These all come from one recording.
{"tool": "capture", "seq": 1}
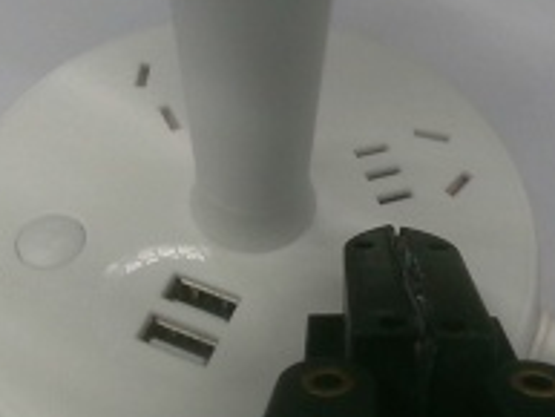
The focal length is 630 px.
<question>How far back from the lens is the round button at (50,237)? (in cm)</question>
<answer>12.0 cm</answer>
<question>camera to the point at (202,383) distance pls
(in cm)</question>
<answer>10.4 cm</answer>
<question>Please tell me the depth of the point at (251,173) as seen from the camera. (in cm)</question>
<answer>10.5 cm</answer>
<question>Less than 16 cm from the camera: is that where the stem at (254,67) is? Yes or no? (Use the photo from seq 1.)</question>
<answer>Yes</answer>
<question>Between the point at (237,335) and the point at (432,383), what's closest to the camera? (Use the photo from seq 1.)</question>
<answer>The point at (432,383)</answer>
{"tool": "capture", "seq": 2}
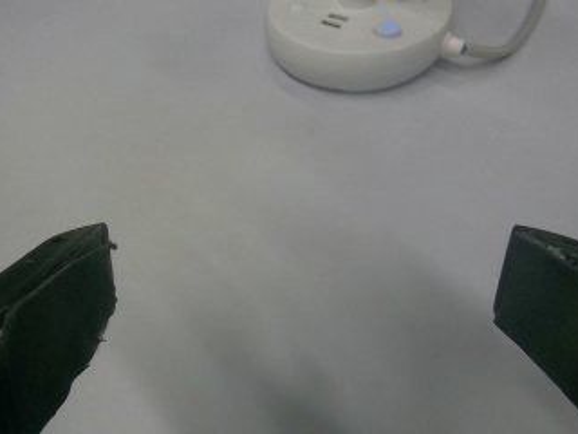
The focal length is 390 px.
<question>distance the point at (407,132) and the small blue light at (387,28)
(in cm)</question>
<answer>6.3 cm</answer>
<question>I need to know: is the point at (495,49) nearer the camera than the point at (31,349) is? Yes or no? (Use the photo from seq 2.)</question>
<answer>No</answer>
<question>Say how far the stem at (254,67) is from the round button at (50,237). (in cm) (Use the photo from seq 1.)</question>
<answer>5.6 cm</answer>
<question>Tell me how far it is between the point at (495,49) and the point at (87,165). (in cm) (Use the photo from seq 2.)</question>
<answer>25.3 cm</answer>
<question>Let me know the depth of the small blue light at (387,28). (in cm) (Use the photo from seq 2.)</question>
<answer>23.0 cm</answer>
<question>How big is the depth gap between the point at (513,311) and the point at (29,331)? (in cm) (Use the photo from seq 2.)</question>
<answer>2.6 cm</answer>
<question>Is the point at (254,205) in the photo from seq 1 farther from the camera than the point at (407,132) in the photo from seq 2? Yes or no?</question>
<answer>No</answer>
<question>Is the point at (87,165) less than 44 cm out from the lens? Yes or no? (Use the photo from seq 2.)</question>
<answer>Yes</answer>
